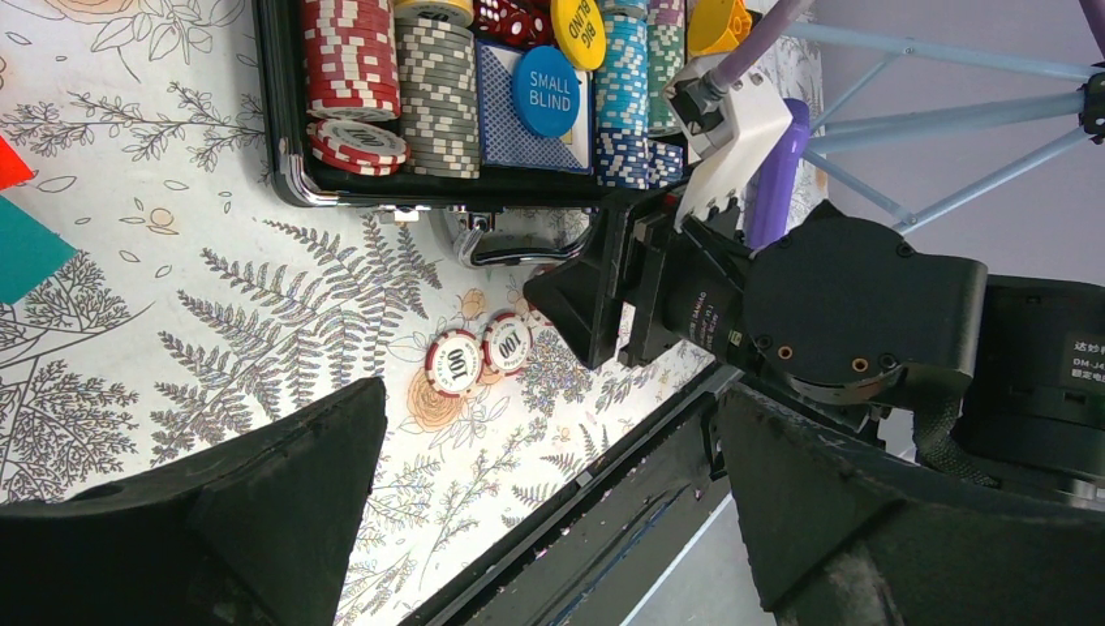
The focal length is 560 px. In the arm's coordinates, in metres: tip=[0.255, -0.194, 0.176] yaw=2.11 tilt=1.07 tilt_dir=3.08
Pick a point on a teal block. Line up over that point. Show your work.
Teal block: at (35, 253)
Spot straight below the gripper: (298, 341)
Gap right in the image ~ -0.092 m
Gap up in the image ~ 0.037 m
Image right, in the arm's axes = (cos(yaw), sin(yaw)) = (cos(2.11), sin(2.11)) = (-0.513, 0.858)
Image up, in the arm's axes = (-sin(yaw), cos(yaw)) = (-0.858, -0.513)
Move = gap right * image right + gap up * image up = -0.092 * (-0.513, 0.858) + 0.037 * (-0.858, -0.513) = (0.015, -0.098) m
New position = tip + move = (0.255, -0.194) + (0.015, -0.098) = (0.270, -0.292) m
Length of the move = sqrt(0.015**2 + (-0.098)**2) = 0.099 m
Lined up before the move (within 0.02 m)? 0.099 >= 0.02, so no
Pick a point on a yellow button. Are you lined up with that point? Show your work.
Yellow button: at (585, 55)
Spot straight below the gripper: (298, 341)
Gap right in the image ~ 0.154 m
Gap up in the image ~ 0.164 m
Image right, in the arm's axes = (cos(yaw), sin(yaw)) = (cos(2.11), sin(2.11)) = (-0.513, 0.858)
Image up, in the arm's axes = (-sin(yaw), cos(yaw)) = (-0.858, -0.513)
Move = gap right * image right + gap up * image up = 0.154 * (-0.513, 0.858) + 0.164 * (-0.858, -0.513) = (-0.220, 0.048) m
New position = tip + move = (0.255, -0.194) + (-0.220, 0.048) = (0.035, -0.146) m
Length of the move = sqrt((-0.220)**2 + 0.048**2) = 0.225 m
Lined up (within 0.02 m)? 0.225 >= 0.02, so no
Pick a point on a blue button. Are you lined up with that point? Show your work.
Blue button: at (546, 85)
Spot straight below the gripper: (298, 341)
Gap right in the image ~ 0.126 m
Gap up in the image ~ 0.140 m
Image right, in the arm's axes = (cos(yaw), sin(yaw)) = (cos(2.11), sin(2.11)) = (-0.513, 0.858)
Image up, in the arm's axes = (-sin(yaw), cos(yaw)) = (-0.858, -0.513)
Move = gap right * image right + gap up * image up = 0.126 * (-0.513, 0.858) + 0.140 * (-0.858, -0.513) = (-0.185, 0.036) m
New position = tip + move = (0.255, -0.194) + (-0.185, 0.036) = (0.070, -0.158) m
Length of the move = sqrt((-0.185)**2 + 0.036**2) = 0.188 m
Lined up (within 0.02 m)? 0.188 >= 0.02, so no
